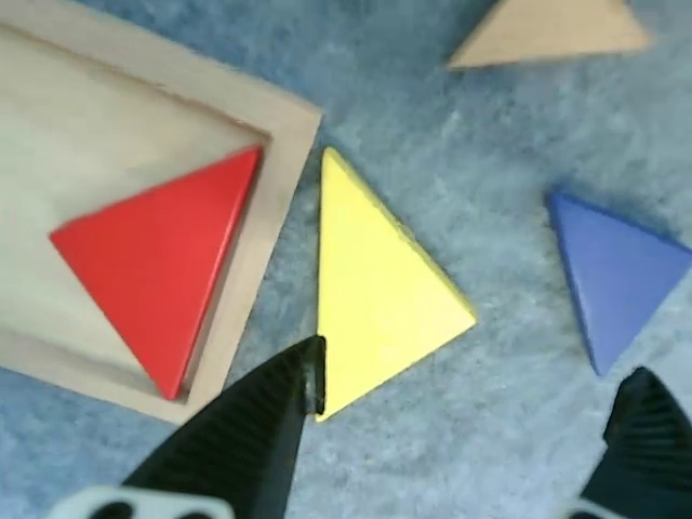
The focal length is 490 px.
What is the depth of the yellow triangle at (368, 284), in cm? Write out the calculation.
Real size ≈ 4.1 cm
Opposite edges: (318, 284), (453, 284)
Size in the image = 453 − 318 = 135 px
Distance from the camera = focal length × real size ÷ size in the image = 490 × 4.1 ÷ 135 = 14.9 cm
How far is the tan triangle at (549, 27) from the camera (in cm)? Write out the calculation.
Real size ≈ 3.9 cm
Opposite edges: (469, 35), (639, 20)
Size in the image = √((639 − 469)² + (35 − 20)²) = 171 px
Distance from the camera = focal length × real size ÷ size in the image = 490 × 3.9 ÷ 171 = 11.2 cm
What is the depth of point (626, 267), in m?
0.141
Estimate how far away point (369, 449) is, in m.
0.188
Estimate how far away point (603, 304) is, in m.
0.146
